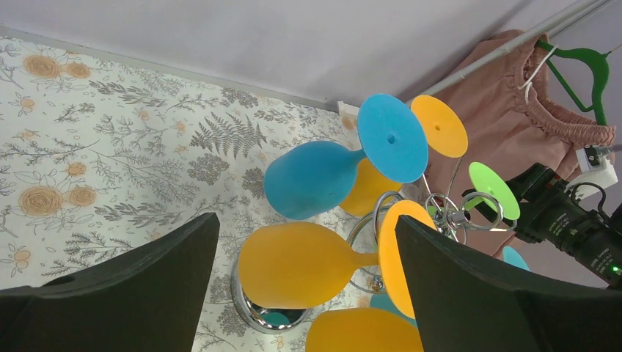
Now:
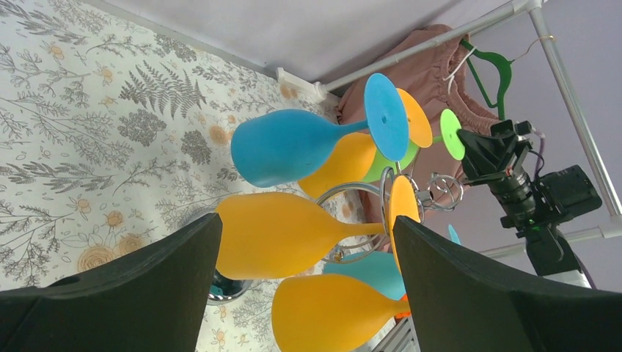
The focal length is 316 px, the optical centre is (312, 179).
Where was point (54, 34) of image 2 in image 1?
[143, 102]
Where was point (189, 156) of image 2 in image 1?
[249, 191]
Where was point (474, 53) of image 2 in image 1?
[556, 53]
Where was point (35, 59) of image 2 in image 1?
[128, 122]
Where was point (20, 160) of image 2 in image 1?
[112, 202]
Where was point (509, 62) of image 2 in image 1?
[603, 56]
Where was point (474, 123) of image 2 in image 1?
[563, 132]
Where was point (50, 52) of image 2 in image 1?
[139, 115]
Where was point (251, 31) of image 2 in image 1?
[307, 72]
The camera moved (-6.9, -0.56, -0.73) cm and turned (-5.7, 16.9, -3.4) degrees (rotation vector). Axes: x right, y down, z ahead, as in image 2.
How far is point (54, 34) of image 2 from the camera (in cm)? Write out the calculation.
In image 1: (143, 102)
Lens distortion: small
With the camera's turn undone = (143, 102) rotated by (5.7, -16.9, 3.4) degrees = (-7, 27)
Parallax in x = -7 − 54 = -61 px
Pixels from centre = -7 − 312 = -319 px
Depth = (focal length × move right − pixels from centre × move ahead) ÷ parallax = (316 × (-6.9) − (-319) × (-0.73)) ÷ (-61) = (-2180.4 − 232.87) ÷ (-61) = -2413.27 ÷ (-61) = 39.6 cm
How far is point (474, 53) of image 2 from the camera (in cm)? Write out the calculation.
In image 1: (556, 53)
Lens distortion: small
With the camera's turn undone = (556, 53) rotated by (5.7, -16.9, 3.4) degrees = (445, 49)
Parallax in x = 445 − 474 = -29 px
Pixels from centre = 445 − 312 = 133 px
Depth = (focal length × move right − pixels from centre × move ahead) ÷ parallax = (316 × (-6.9) − 133 × (-0.73)) ÷ (-29) = (-2180.4 − (-97.09)) ÷ (-29) = -2083.31 ÷ (-29) = 71.8 cm
